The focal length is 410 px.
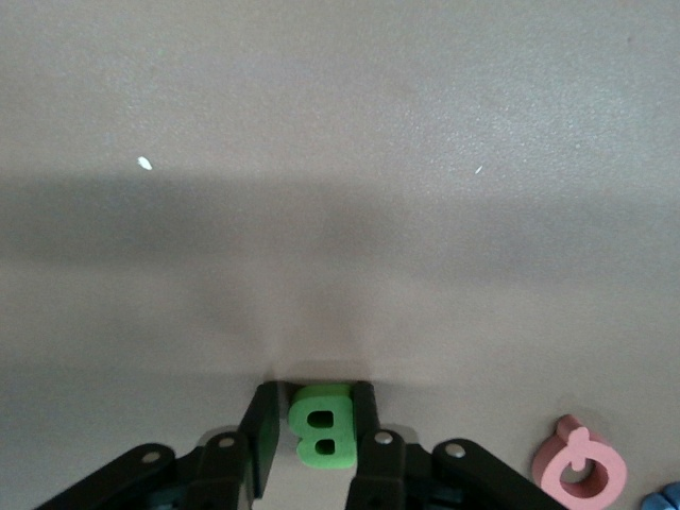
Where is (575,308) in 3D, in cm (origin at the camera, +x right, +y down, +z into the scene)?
(8.6, 1.9, 15.1)

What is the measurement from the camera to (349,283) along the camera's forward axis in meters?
0.15

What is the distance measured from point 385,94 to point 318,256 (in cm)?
6.0

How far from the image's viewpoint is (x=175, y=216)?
0.474ft

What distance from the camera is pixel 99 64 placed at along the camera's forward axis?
0.13 m

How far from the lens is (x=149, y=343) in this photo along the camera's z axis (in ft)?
0.51

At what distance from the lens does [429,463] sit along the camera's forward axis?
111 millimetres

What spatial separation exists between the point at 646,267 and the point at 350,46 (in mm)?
131

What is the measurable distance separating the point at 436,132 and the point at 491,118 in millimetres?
19

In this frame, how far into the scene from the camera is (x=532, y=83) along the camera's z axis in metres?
0.14

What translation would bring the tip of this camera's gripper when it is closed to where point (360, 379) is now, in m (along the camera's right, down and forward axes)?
(0.018, -0.013, -0.007)

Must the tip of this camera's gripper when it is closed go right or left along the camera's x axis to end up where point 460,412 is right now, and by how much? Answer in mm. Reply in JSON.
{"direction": "right", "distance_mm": 57}

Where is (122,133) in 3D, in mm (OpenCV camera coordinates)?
(-75, -42, 139)

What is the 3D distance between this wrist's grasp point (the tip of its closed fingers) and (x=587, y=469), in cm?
11.3

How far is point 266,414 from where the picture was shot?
13.4 centimetres

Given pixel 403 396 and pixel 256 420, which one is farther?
pixel 403 396

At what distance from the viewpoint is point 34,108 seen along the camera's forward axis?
0.14 meters

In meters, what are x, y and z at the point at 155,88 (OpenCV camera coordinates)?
(-0.062, -0.056, 0.136)

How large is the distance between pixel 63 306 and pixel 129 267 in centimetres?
3.0

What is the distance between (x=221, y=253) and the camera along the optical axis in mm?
147

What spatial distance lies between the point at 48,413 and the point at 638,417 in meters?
0.23

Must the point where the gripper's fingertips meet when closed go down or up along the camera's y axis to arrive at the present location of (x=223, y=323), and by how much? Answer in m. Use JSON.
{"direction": "up", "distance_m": 0.035}

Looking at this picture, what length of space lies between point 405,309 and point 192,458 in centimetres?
8.4

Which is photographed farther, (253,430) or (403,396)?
(403,396)
